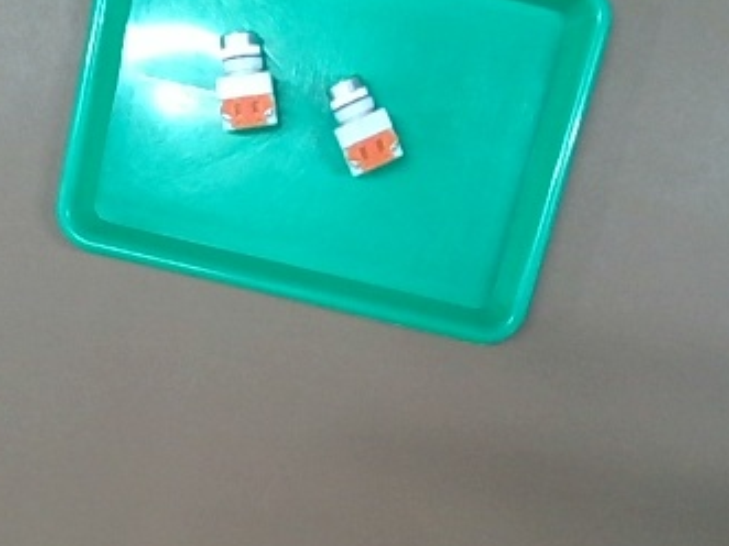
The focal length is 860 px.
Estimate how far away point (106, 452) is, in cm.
65.6
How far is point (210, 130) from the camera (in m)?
0.605
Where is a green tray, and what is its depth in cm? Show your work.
Pixel: (463, 225)
Edges: (85, 51), (569, 167)
Size in pixels = sqrt((569 - 85)^2 + (167 - 51)^2) = 498 px
Physical size ≈ 33.8 cm
Depth = focal length * physical size / size in pixels = 860 * 33.8 / 498 = 58.4 cm
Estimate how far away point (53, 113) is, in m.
0.603
